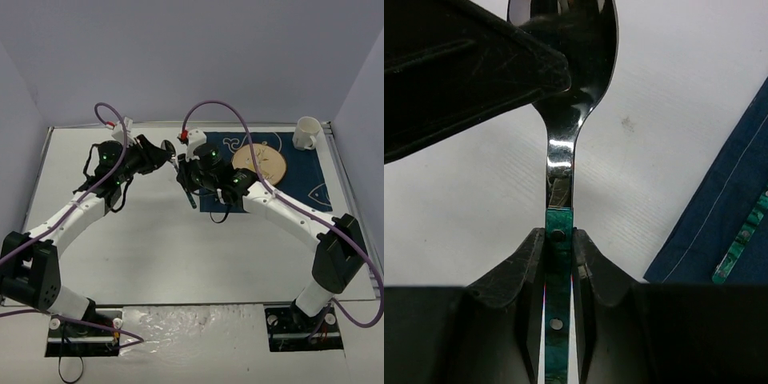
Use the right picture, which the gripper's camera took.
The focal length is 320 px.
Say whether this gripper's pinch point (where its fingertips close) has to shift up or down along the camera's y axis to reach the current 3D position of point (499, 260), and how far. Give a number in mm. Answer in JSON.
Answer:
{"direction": "down", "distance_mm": 57}

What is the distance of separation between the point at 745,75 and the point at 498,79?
13.46 inches

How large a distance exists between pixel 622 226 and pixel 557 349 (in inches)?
8.04

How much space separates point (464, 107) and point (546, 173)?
44 millimetres

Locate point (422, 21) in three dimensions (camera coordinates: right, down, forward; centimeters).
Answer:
(-4.3, -4.8, 8.6)

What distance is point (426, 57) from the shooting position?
0.291ft

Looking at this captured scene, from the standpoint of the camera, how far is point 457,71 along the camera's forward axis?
0.309 feet

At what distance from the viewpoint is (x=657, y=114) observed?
35.7cm

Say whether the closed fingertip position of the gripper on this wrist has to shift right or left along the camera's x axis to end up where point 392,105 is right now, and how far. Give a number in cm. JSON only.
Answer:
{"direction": "left", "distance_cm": 4.6}

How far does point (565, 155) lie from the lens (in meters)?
0.131

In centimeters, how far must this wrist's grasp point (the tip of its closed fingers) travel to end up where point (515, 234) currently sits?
21.6

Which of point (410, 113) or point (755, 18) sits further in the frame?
point (755, 18)

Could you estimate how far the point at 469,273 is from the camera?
35.3cm

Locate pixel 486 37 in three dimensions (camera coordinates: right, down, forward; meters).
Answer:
(-0.027, -0.047, 0.094)

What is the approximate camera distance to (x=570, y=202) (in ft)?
0.440

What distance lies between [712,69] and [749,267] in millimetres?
216

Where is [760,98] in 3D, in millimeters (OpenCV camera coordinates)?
(196, -99, 344)

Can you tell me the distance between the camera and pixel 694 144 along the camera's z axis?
34.6cm

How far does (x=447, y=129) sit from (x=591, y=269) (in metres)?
0.064

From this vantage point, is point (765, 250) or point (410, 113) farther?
point (765, 250)

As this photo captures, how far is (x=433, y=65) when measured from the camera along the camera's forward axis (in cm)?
9.0

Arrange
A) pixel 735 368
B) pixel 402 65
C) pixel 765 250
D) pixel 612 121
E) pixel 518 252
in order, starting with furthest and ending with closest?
pixel 612 121, pixel 765 250, pixel 518 252, pixel 402 65, pixel 735 368

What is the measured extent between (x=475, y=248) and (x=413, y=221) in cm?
8.8

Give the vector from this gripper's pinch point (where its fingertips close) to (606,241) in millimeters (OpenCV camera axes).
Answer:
(41, 33, 191)

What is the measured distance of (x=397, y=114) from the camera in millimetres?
92

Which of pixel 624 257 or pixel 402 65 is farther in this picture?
pixel 624 257

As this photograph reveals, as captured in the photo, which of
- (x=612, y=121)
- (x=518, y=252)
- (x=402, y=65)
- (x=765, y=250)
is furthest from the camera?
(x=612, y=121)
